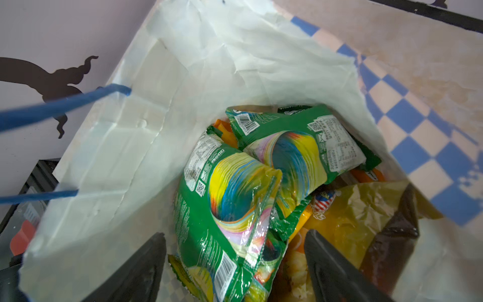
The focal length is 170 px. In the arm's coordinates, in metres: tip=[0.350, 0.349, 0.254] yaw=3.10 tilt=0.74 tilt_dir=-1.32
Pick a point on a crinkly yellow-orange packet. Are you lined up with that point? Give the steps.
Crinkly yellow-orange packet: pixel (347, 217)
Where the gripper would land, going straight down: (249, 225)
Error right in the picture ≈ 0.082 m
Error up in the picture ≈ 0.004 m
Picture right, in the arm's axes = (cos(yaw), sin(yaw)) = (cos(3.10), sin(3.10)) = (-0.999, 0.042)
Picture up, in the arm's axes = (-sin(yaw), cos(yaw)) = (-0.042, -0.999)
Move = error right · picture right + error up · picture up = 0.082 · (-0.999, 0.042) + 0.004 · (-0.042, -0.999) = (-0.082, -0.001) m
New position = tip + move = (0.350, 0.349) + (-0.082, -0.001) = (0.268, 0.348) m
Distance to move = √((-0.082)² + (-0.001)²) = 0.082 m
Lined up (within 0.02 m)? 0.082 ≥ 0.02, so no
